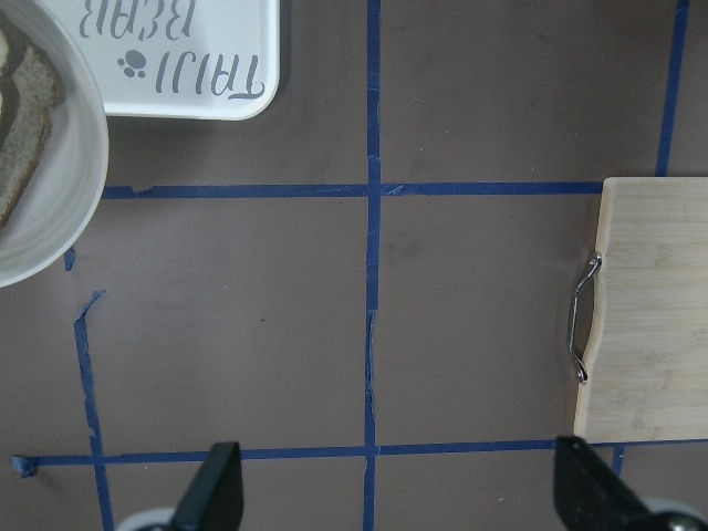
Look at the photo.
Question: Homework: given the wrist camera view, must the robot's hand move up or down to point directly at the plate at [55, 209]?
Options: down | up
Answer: up

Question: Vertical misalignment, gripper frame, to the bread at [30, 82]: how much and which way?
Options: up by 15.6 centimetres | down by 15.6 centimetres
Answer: up by 15.6 centimetres

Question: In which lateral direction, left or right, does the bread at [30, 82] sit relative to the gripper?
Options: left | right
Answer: left

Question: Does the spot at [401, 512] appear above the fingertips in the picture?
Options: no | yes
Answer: no

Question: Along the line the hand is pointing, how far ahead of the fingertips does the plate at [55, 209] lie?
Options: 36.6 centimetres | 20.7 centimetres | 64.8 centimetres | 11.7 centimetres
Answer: 20.7 centimetres

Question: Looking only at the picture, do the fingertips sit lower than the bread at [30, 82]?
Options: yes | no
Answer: yes

